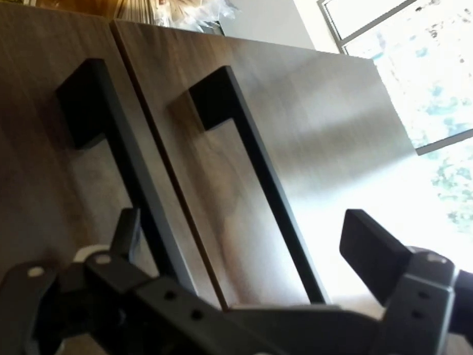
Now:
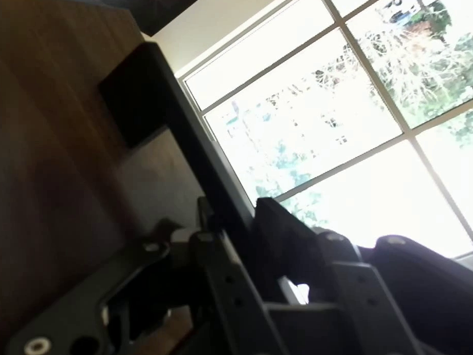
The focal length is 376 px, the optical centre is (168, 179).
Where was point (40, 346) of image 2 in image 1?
on the gripper
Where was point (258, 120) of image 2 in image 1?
[410, 56]
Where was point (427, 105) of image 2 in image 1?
out of view
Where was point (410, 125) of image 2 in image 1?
out of view
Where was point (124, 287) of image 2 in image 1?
on the gripper
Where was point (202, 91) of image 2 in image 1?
[340, 21]
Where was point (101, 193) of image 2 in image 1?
moved
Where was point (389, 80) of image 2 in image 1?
out of view
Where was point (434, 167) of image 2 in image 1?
out of view
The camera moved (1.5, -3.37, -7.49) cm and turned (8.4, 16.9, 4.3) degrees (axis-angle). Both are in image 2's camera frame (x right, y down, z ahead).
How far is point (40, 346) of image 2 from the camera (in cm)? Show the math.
In image 1: it moves with the camera, so can't triangulate
Depth by eye ≈ 8.0 cm
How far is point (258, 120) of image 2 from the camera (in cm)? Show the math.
In image 1: (410, 56)
Lens distortion: small
With the camera's turn undone = (410, 56) rotated by (-8.4, -16.9, -4.3) degrees = (263, 115)
Disparity in x = 263 − 258 = 5 px, too small to triangulate
Depth by eye ≈ 295.2 cm
